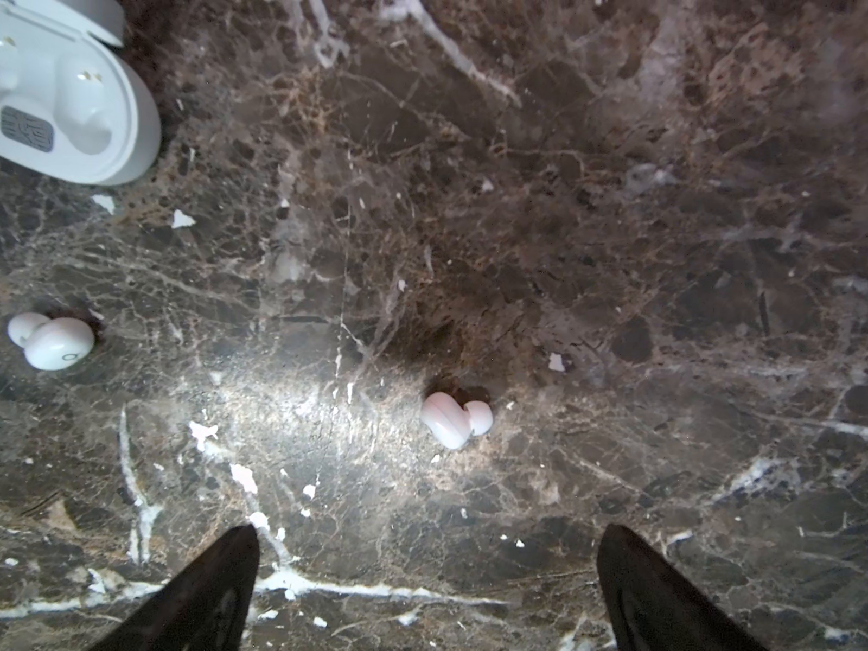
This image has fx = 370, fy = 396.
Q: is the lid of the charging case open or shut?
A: it's open
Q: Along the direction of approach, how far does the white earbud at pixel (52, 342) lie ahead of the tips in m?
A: 0.056 m
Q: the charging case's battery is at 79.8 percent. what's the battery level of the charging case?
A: the charging case is at 79.8 percent.
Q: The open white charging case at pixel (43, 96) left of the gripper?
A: Yes
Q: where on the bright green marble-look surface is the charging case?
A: the surface is actually dark brown with pale veins, and the case is in the top left corner.
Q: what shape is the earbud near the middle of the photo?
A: it's a smooth rounded oval with a smaller round tip sticking out of one side.
